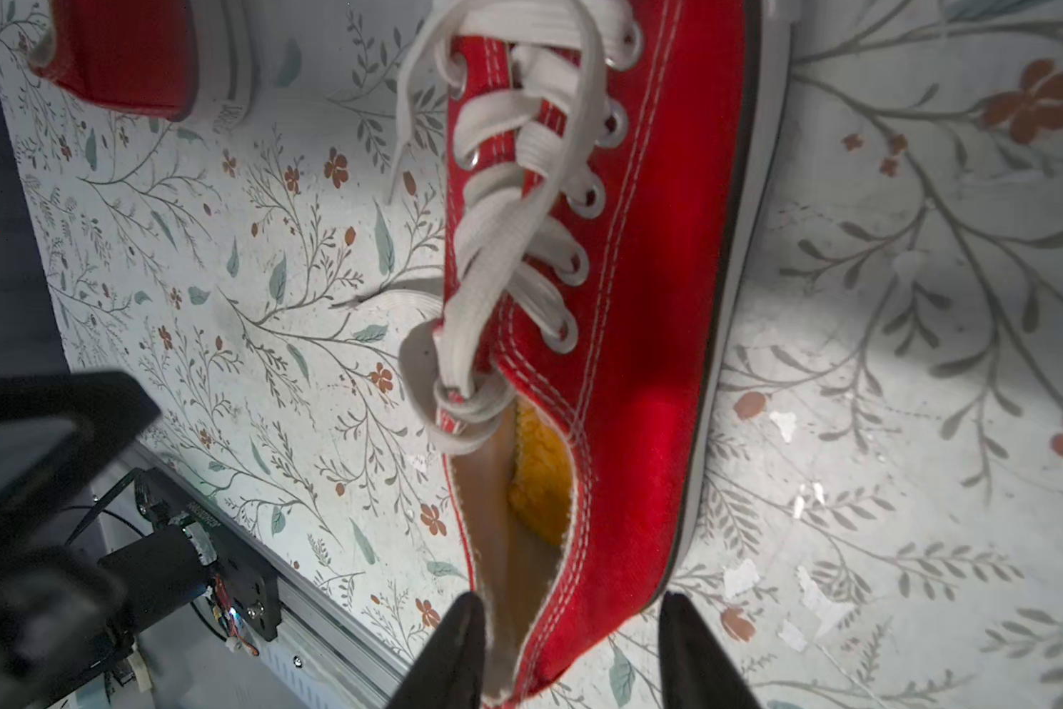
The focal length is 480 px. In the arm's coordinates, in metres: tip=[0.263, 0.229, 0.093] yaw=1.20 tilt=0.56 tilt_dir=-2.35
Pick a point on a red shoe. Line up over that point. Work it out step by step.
Red shoe: pixel (147, 42)
Spot straight below the gripper: (661, 503)
Error right in the picture: about -0.231 m
Error up in the picture: about 0.138 m
Picture right, in the arm's axes = (cos(yaw), sin(yaw)) = (cos(1.20), sin(1.20)) = (0.362, 0.932)
Picture up, in the arm's axes = (-sin(yaw), cos(yaw)) = (-0.932, 0.362)
Move = error right * picture right + error up * picture up = -0.231 * (0.362, 0.932) + 0.138 * (-0.932, 0.362) = (-0.212, -0.165) m
Target = tip + move = (0.263, 0.229) + (-0.212, -0.165) = (0.051, 0.064) m
Length of the move = sqrt((-0.212)^2 + (-0.165)^2) = 0.269 m
Already lined up (within 0.02 m)? 0.269 >= 0.02, so no
